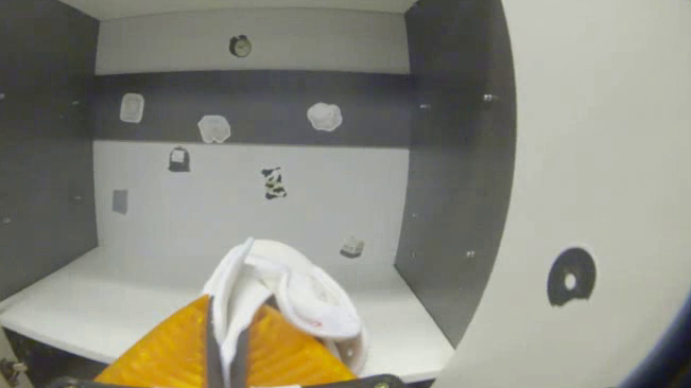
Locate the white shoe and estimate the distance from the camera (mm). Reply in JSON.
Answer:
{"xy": [283, 288], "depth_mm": 141}

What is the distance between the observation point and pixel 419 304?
0.422 metres

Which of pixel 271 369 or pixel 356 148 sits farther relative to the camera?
pixel 356 148

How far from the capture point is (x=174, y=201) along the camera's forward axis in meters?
0.469

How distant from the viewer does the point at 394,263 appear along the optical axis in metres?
0.548

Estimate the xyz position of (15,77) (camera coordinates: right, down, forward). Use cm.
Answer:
(-34.8, -14.0, 21.6)

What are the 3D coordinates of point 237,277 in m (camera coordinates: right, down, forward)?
(-0.046, 0.044, 0.144)

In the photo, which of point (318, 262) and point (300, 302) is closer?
point (300, 302)

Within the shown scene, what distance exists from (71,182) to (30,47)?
23.7cm

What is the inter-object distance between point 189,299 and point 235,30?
430 mm

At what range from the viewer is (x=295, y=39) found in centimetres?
43.9

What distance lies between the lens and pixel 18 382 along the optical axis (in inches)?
7.96

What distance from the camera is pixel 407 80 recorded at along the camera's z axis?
479mm

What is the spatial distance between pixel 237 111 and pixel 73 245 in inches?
13.64

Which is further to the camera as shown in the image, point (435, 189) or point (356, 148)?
point (356, 148)

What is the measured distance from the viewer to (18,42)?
0.205 metres

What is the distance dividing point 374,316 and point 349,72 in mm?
368

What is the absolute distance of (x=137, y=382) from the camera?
68mm
